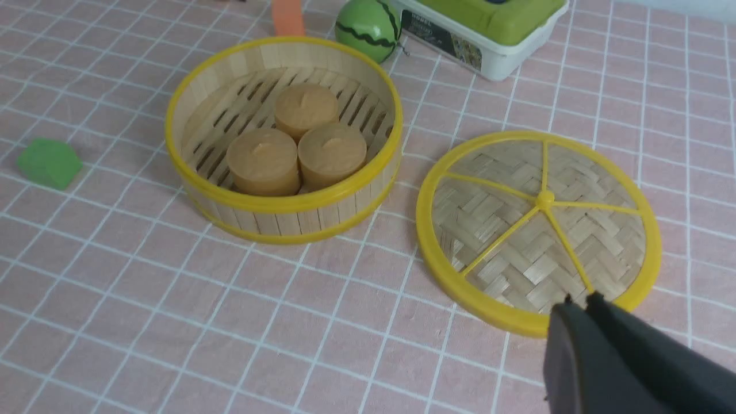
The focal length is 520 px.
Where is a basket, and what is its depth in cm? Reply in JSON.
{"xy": [223, 98], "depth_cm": 55.4}
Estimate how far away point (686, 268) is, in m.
0.47
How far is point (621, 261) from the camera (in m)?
0.45
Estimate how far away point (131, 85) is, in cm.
61.9
